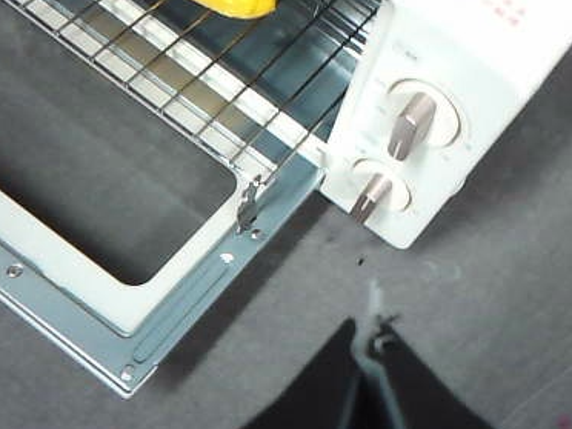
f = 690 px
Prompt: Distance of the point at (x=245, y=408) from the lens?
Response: Estimated at 39.3 centimeters.

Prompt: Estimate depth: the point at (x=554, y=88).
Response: The camera is 51.6 centimeters from the point at (x=554, y=88).

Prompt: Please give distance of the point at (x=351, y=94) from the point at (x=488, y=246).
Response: I'd say 17.6 centimeters.

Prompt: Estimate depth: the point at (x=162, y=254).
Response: Depth: 42.2 centimeters.

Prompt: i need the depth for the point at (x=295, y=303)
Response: Its depth is about 42.1 centimeters.

